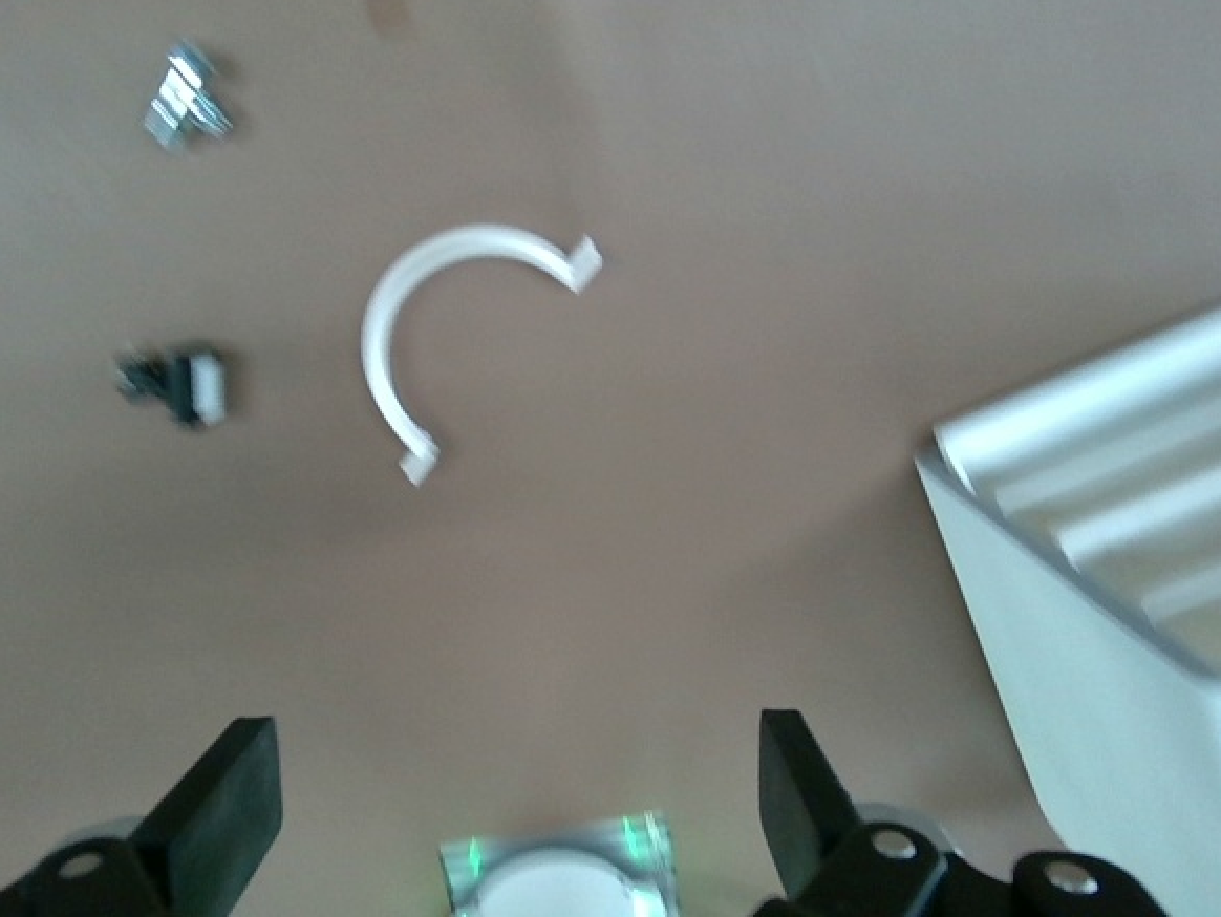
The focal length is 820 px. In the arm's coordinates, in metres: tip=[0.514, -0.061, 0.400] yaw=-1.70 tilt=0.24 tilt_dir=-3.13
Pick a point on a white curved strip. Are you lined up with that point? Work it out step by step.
White curved strip: at (454, 246)
Where the gripper would land: (538, 325)
Offset right in the image ≈ -0.052 m
Offset up in the image ≈ 0.055 m
Image right, in the arm's axes = (cos(yaw), sin(yaw)) = (cos(-1.70), sin(-1.70)) = (-0.129, -0.992)
Image up, in the arm's axes = (-sin(yaw), cos(yaw)) = (0.992, -0.129)
Move = offset right × image right + offset up × image up = -0.052 × (-0.129, -0.992) + 0.055 × (0.992, -0.129) = (0.061, 0.044) m
Target = tip + move = (0.514, -0.061) + (0.061, 0.044) = (0.575, -0.017) m
Distance to move = √(0.061² + 0.044²) = 0.075 m
Lined up (within 0.02 m)? 0.075 ≥ 0.02, so no
